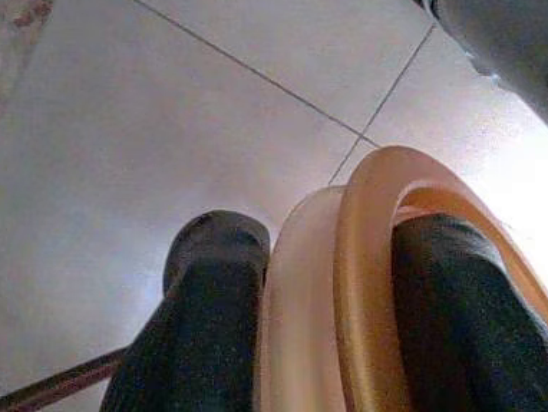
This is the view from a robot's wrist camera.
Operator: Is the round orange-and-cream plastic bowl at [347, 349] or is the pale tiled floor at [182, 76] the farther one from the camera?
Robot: I'd go with the pale tiled floor.
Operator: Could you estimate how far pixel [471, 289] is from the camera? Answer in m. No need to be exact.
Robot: It's 0.07 m away.
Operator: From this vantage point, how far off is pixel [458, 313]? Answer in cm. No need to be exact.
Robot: The camera is 7 cm from pixel [458, 313].
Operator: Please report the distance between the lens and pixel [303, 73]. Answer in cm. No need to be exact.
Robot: That's 60 cm.
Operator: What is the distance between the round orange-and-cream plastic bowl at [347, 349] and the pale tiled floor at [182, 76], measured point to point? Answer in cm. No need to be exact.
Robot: Around 57 cm, point to point.
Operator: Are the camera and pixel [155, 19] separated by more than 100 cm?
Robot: no
